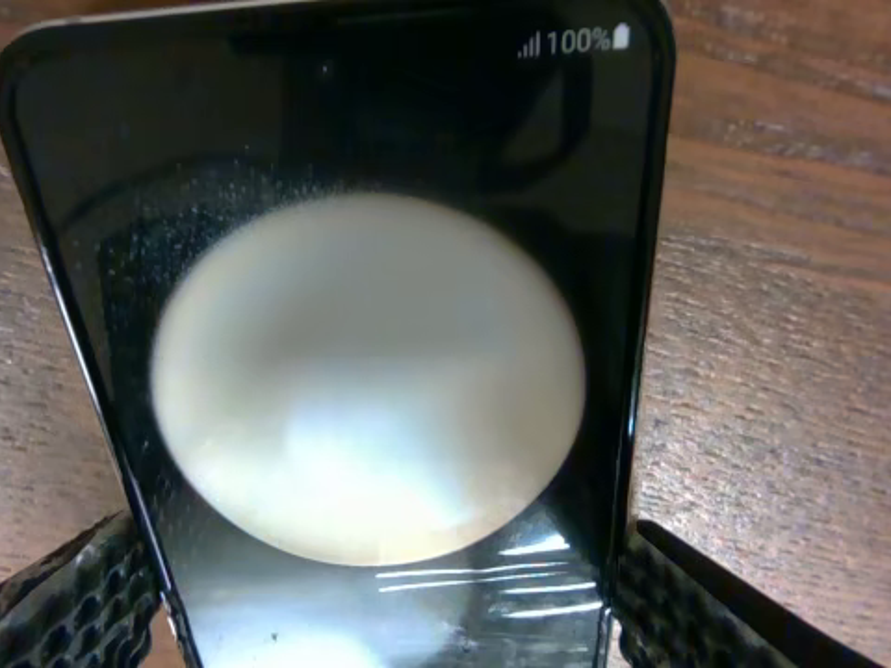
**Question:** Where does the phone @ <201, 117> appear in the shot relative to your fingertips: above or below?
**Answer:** above

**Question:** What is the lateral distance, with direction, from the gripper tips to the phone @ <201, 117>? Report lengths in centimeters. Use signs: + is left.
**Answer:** 2

